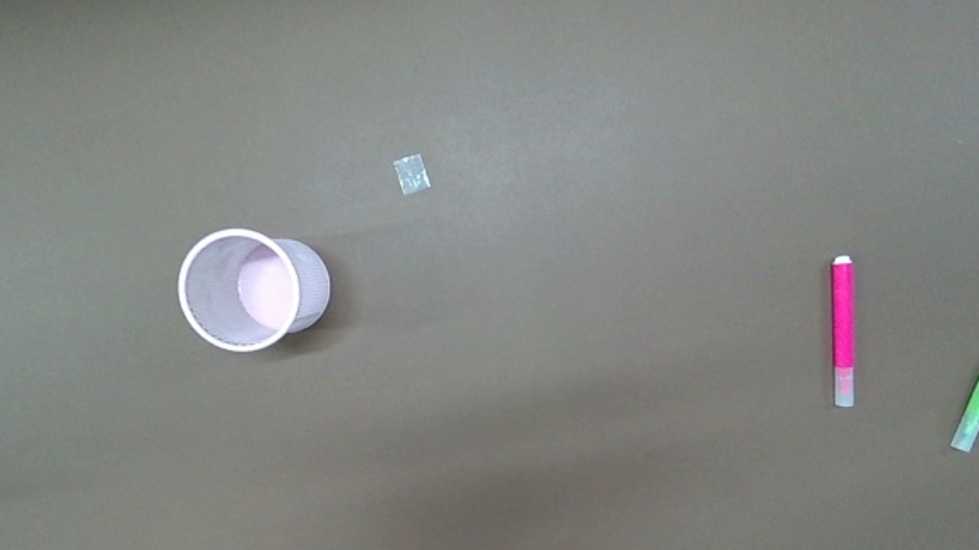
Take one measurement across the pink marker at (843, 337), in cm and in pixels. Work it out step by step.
True size ≈ 13.2 cm
Endpoints: (843, 257), (843, 405)
Size in the image = 405 - 257 = 148 px
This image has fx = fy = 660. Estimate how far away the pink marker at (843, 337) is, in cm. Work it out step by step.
Distance = focal length · true size / size in the image = 660 · 13.2 / 148 = 58.9 cm
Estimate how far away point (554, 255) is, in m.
0.572
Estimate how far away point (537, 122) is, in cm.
55.4
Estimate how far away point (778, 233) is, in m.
0.566
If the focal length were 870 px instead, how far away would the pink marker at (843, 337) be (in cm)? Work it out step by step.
Distance = focal length · true size / size in the image = 870 · 13.2 / 148 = 77.6 cm
